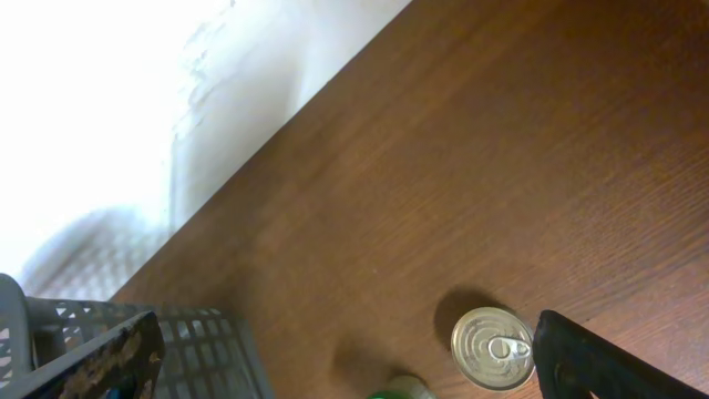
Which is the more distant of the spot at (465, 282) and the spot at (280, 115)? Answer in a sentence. The more distant is the spot at (280, 115).
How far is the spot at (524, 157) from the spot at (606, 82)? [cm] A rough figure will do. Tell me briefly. About 10 cm, straight-line.
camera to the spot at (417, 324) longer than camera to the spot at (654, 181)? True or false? True.
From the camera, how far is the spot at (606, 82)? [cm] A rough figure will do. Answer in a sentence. It's 35 cm away.
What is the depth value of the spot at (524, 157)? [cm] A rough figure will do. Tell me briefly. 38 cm from the camera.
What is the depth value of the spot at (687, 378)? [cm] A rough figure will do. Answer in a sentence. I'd say 29 cm.
